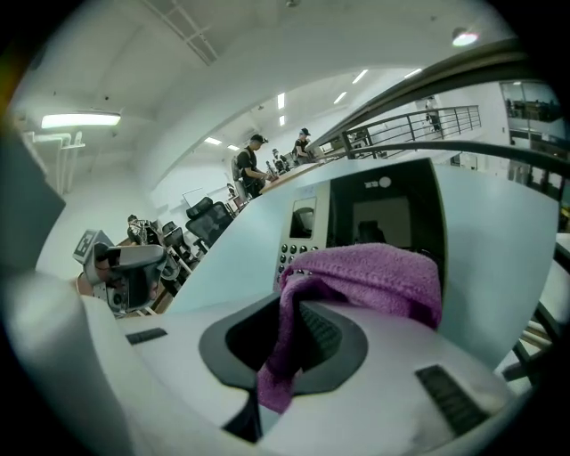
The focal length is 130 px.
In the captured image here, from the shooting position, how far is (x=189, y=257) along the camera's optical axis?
262.3cm

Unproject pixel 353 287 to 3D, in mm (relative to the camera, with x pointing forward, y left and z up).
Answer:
(81, -46, -44)

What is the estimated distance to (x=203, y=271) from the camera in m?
0.35

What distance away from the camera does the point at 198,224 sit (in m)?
1.37

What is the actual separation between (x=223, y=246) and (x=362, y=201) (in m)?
0.46

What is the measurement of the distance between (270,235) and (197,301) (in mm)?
235

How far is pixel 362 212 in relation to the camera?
0.10 m

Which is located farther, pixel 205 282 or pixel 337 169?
pixel 337 169

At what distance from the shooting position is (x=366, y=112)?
48.5 cm

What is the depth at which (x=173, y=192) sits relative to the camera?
312.9 centimetres

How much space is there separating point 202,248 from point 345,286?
3.833ft

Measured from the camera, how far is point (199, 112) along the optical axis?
1.78 metres

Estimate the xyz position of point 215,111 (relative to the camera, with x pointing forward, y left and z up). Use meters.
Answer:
(1.812, 1.273, 2.005)

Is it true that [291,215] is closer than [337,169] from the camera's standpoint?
Yes

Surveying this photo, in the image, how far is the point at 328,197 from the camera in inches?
4.98

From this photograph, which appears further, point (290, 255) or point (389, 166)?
point (290, 255)

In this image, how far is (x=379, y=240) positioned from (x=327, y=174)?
2.237 feet
